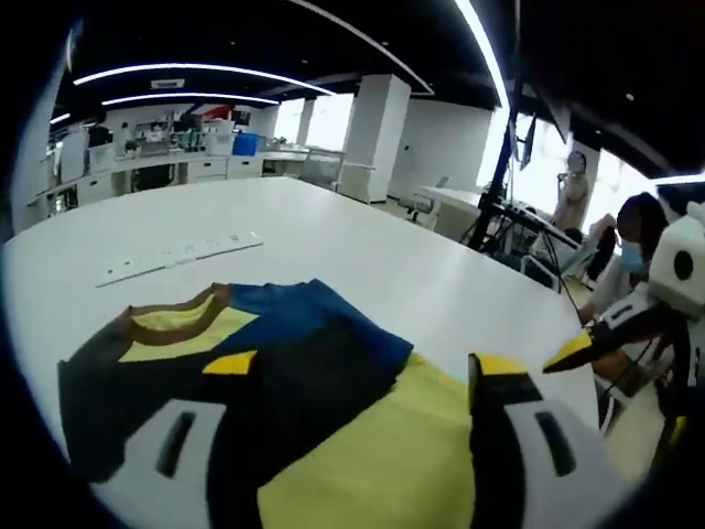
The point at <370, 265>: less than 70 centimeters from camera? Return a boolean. True
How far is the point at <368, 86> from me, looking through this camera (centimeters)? Approximately 339.3 centimeters.
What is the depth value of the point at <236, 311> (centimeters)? Approximately 20.8 centimeters.
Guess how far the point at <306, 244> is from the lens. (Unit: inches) Approximately 15.6 inches.
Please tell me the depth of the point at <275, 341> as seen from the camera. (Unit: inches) Approximately 7.4 inches.
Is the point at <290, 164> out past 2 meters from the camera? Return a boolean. True
